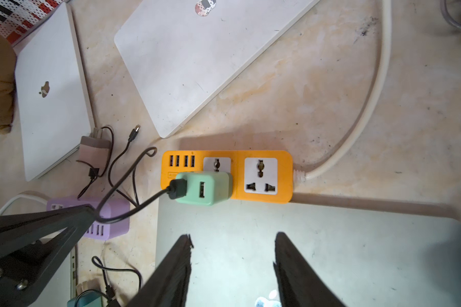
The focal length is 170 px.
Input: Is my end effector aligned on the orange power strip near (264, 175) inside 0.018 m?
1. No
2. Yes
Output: 1.
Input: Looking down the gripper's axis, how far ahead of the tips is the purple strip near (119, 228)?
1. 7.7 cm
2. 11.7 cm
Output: 2.
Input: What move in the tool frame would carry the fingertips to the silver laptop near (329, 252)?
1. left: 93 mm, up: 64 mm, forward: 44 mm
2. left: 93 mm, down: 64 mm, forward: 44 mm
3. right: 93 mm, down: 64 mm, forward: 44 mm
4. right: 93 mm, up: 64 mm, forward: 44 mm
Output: 3.
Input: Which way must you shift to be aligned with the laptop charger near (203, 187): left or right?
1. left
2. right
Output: 1.
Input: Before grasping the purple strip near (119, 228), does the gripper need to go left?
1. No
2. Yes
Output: 2.
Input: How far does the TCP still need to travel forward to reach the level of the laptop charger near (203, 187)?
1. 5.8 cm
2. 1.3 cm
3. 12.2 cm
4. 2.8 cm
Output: 1.
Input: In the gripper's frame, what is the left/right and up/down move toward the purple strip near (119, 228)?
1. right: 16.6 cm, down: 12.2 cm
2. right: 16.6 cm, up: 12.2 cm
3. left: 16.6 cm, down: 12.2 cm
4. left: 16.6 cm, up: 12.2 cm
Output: 3.
